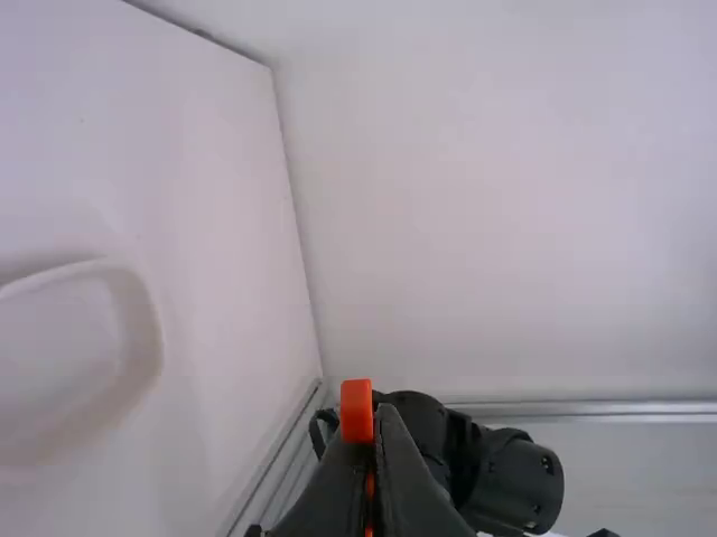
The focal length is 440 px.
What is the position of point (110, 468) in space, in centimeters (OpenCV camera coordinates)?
(-25.1, 19.0, 42.1)

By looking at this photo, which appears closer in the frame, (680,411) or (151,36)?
(151,36)

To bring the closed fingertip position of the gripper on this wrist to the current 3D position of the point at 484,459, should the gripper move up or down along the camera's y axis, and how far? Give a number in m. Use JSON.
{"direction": "down", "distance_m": 0.084}

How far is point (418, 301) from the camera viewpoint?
962 mm

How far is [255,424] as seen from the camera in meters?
0.71

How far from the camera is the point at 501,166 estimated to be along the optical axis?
0.86 metres

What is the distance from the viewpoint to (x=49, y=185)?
0.39 m

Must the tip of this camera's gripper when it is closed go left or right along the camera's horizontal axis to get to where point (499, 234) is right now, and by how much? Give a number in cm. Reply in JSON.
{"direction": "right", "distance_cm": 26.7}

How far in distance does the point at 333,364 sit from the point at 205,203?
1.765ft

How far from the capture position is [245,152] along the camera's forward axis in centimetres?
75.7

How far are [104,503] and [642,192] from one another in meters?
0.95

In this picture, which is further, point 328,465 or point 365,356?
point 365,356

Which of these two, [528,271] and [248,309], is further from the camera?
[528,271]

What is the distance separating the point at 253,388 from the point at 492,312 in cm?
51.7

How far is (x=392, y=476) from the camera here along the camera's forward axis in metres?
0.06

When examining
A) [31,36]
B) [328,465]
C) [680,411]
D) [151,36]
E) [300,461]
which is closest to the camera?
[328,465]

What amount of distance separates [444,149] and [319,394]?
0.58 m

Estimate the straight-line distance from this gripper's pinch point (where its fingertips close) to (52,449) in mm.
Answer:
368

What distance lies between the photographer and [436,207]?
906mm

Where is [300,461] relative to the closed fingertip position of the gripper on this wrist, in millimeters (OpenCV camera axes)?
(-122, 306, 691)

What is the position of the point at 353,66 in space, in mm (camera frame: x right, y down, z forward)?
(-29, -413, 871)

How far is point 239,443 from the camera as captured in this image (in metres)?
0.65

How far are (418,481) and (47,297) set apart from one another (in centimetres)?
41.6

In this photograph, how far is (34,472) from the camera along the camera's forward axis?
31.4 centimetres

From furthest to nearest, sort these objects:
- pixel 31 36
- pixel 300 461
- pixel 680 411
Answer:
pixel 680 411, pixel 300 461, pixel 31 36

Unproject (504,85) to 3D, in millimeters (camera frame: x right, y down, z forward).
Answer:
(259, -356, 825)

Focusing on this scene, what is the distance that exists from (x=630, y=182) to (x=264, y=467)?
0.83m
